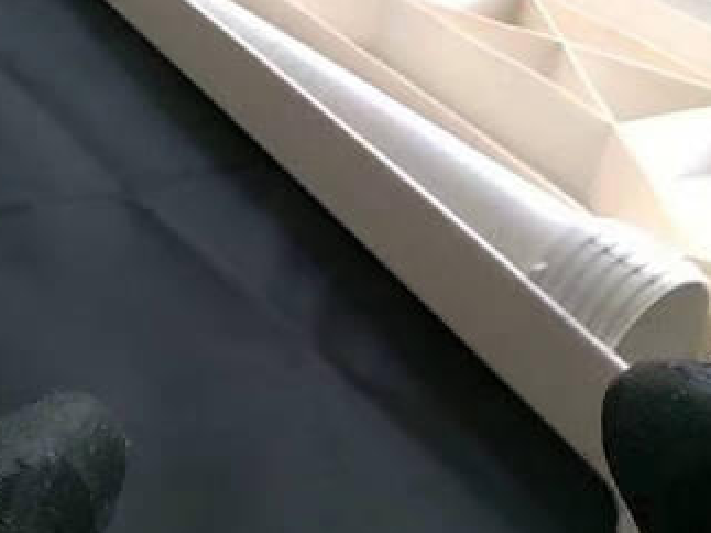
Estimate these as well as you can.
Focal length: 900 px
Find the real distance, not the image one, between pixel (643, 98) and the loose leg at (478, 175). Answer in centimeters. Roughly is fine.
Around 19 cm
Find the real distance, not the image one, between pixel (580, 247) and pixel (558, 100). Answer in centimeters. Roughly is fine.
Around 15 cm
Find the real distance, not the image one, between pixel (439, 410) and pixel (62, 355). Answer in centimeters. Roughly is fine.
Around 11 cm
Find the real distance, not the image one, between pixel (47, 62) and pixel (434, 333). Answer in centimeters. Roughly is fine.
Around 24 cm
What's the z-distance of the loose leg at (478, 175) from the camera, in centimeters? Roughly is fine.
Around 29 cm
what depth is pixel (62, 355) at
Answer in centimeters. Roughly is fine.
Around 25 cm
